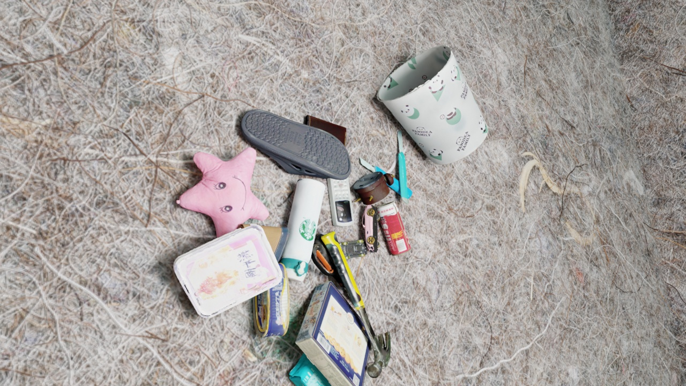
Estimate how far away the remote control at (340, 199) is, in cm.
119.8
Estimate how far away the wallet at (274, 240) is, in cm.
101.1
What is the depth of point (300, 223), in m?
1.044
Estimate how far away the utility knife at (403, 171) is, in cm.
134.4
